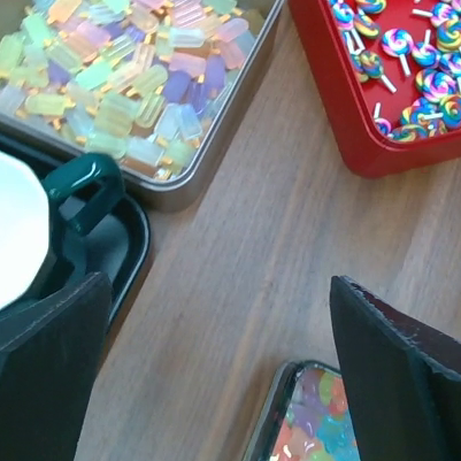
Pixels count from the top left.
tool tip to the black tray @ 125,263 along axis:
96 millimetres.
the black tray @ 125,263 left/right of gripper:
Left.
